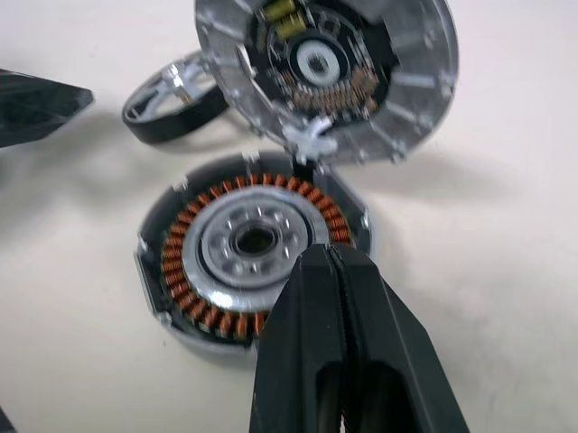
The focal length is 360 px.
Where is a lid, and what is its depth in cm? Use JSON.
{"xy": [346, 80], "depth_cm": 12.4}
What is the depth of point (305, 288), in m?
0.072
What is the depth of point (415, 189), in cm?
17.2
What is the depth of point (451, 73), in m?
0.107
